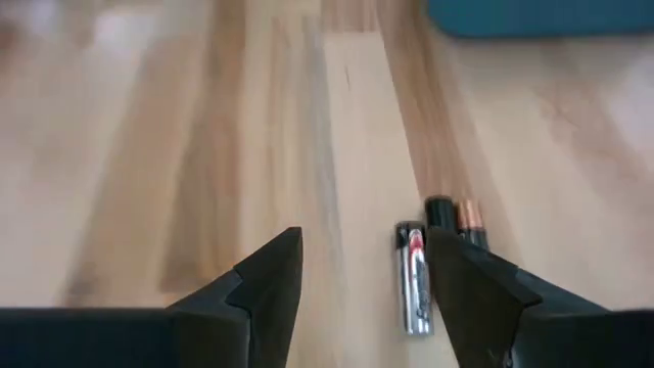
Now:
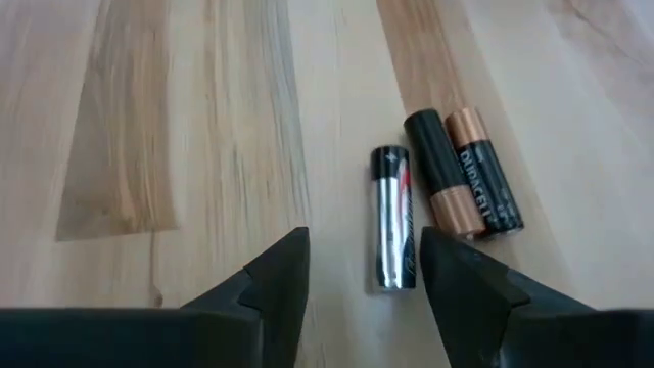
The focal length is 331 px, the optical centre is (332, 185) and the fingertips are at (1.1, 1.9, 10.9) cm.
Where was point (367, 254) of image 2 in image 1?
[394, 309]
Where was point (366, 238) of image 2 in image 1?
[393, 295]
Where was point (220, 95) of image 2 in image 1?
[277, 184]
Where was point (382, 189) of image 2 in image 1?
[405, 256]
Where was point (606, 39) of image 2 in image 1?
[591, 141]
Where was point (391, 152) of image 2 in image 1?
[411, 227]
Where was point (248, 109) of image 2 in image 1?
[299, 196]
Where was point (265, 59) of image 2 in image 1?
[312, 159]
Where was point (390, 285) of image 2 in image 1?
[413, 331]
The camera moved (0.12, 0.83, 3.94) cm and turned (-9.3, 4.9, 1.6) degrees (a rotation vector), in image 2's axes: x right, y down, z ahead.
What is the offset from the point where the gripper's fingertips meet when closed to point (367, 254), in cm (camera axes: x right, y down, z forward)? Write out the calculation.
In image 1: (394, 309)
Lens distortion: small
Without the rotation = (394, 309) rotated by (9.3, -4.9, -1.6) degrees = (365, 248)
Disparity in y = 248 - 254 = -6 px, too small to triangulate
Depth by eye ≈ 11.3 cm
Right of the camera = (x - centre x) · depth / focal length = (367 - 332) · 11.3 / 331 = 1.2 cm
Down from the camera = (y - centre y) · depth / focal length = (254 - 185) · 11.3 / 331 = 2.4 cm
Offset = (right, down, depth) - fingertips = (1.2, 2.4, 11.3) - (1.1, 1.9, 10.9) = (0.1, 0.5, 0.4) cm
Would the fingertips close on that exact spot? yes
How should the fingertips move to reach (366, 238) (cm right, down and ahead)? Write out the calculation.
In image 1: (393, 295)
Lens distortion: small
Without the rotation = (393, 295) rotated by (9.3, -4.9, -1.6) degrees = (364, 236)
Disparity in x = 364 - 366 = -2 px, too small to triangulate
Depth by eye ≈ 11.5 cm
Right of the camera = (x - centre x) · depth / focal length = (366 - 332) · 11.5 / 331 = 1.2 cm
Down from the camera = (y - centre y) · depth / focal length = (238 - 185) · 11.5 / 331 = 1.8 cm
Offset = (right, down, depth) - fingertips = (1.2, 1.8, 11.5) - (1.1, 1.9, 10.9) = (0.1, -0.1, 0.6) cm
Would the fingertips close on that exact spot? maybe
